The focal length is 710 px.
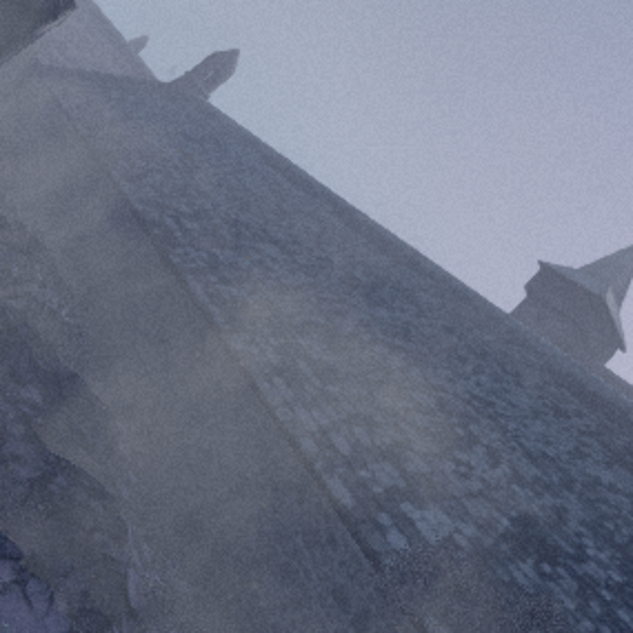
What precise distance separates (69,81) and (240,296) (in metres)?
27.4

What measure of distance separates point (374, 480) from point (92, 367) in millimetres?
7816

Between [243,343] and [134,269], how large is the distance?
6.09 metres

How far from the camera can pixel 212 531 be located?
47.1ft

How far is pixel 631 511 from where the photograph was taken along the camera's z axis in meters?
14.1

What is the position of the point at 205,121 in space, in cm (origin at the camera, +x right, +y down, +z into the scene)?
(-600, -1084, 3803)

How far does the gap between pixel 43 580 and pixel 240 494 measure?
18.9 feet

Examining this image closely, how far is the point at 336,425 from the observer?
1495cm

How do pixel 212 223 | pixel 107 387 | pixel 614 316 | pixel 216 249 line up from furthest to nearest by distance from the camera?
pixel 614 316 > pixel 212 223 > pixel 216 249 > pixel 107 387

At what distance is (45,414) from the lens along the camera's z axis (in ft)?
39.0

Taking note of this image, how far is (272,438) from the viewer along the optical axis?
14881 mm

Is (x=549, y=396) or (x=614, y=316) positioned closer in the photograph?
(x=549, y=396)

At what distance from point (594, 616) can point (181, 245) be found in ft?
47.7

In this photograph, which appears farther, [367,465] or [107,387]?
[107,387]

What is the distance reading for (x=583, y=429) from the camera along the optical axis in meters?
16.5

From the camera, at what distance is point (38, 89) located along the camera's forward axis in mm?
38858

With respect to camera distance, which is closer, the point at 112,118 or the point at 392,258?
the point at 392,258

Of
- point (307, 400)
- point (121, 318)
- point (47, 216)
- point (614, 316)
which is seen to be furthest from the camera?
point (614, 316)

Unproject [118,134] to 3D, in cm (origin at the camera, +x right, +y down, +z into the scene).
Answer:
(-877, -835, 3168)

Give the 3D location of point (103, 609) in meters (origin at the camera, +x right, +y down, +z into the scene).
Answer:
(-2.40, 3.22, 9.45)

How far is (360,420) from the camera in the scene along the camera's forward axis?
1523 centimetres

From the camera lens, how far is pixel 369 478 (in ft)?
44.9

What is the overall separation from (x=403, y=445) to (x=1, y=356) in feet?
24.5
